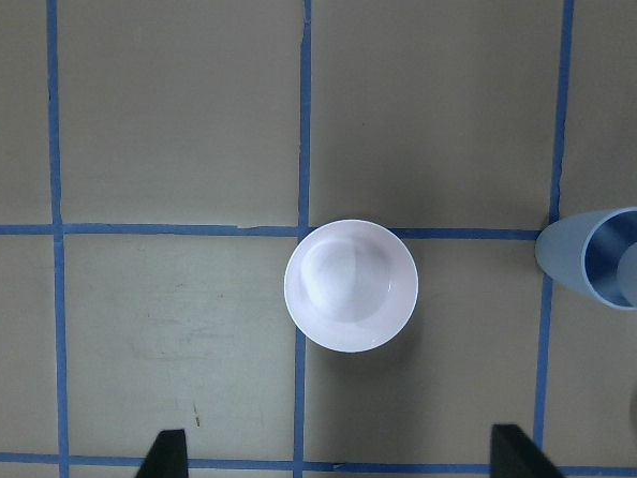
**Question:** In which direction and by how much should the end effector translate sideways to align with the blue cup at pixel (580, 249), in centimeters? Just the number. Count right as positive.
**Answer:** +20.8

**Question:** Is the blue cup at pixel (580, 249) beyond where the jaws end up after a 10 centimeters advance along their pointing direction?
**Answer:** Yes.

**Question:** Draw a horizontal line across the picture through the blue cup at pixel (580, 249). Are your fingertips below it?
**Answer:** Yes.

